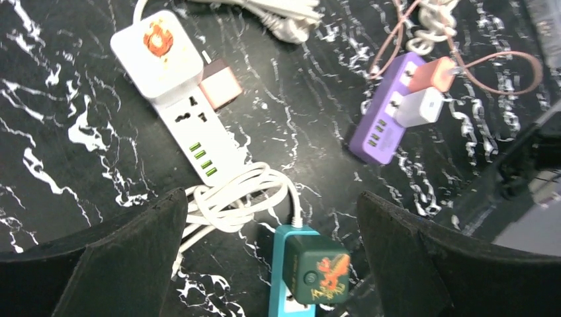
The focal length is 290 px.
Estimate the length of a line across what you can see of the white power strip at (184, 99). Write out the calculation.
Real size ~ 16.7 cm
Edges: (137, 22), (232, 176)
Apparent size = sqrt((232 - 137)**2 + (176 - 22)**2) = 181 px
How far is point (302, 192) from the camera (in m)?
0.373
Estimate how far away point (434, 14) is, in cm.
40.2
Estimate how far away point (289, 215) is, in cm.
36.7
